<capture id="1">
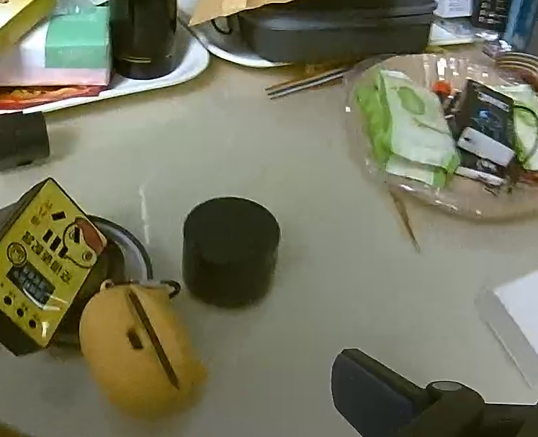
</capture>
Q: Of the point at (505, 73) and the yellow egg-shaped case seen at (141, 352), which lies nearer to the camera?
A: yellow egg-shaped case seen at (141, 352)
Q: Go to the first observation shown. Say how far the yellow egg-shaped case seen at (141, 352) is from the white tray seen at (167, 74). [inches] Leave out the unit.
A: 13.1
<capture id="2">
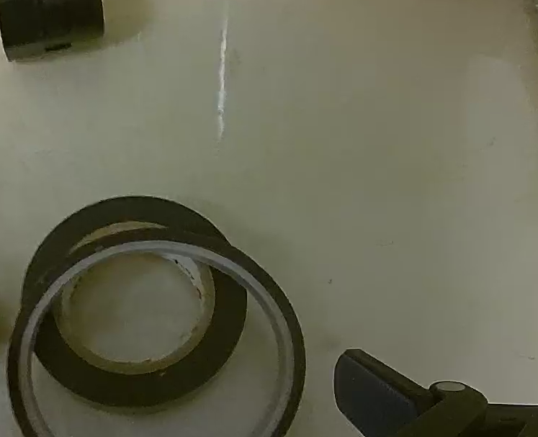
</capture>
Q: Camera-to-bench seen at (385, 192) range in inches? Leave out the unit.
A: 8.9
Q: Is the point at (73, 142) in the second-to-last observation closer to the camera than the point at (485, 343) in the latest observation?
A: no
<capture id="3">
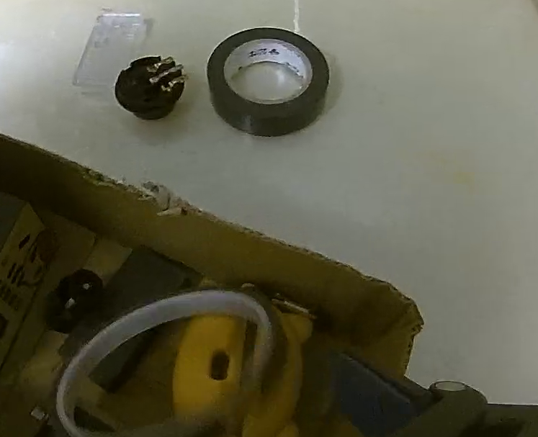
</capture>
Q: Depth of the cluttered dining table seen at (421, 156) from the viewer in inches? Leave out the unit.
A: 12.4
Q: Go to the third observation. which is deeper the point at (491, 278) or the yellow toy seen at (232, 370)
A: point at (491, 278)
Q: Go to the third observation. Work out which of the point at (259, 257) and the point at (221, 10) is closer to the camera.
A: point at (259, 257)
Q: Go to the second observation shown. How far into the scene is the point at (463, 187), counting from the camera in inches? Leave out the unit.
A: 9.2
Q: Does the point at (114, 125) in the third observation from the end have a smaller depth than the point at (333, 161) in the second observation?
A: no
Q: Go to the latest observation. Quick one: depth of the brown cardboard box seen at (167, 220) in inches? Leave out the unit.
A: 8.8
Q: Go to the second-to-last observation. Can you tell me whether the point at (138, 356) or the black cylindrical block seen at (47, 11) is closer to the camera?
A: point at (138, 356)
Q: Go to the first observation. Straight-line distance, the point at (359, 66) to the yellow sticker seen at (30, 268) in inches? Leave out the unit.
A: 14.3
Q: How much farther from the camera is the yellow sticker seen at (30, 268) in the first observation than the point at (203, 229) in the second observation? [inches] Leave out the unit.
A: 2.9
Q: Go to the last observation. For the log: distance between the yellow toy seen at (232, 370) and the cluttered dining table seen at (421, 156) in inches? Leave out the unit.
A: 7.0
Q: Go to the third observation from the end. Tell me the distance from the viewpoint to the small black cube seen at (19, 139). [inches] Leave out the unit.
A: 14.7
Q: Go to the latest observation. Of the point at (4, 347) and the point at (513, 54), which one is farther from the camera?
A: point at (513, 54)
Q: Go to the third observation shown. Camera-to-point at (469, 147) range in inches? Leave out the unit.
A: 12.6
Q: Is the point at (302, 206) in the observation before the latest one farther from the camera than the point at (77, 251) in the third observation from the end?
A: no
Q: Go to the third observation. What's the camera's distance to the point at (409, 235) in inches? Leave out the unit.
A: 11.6
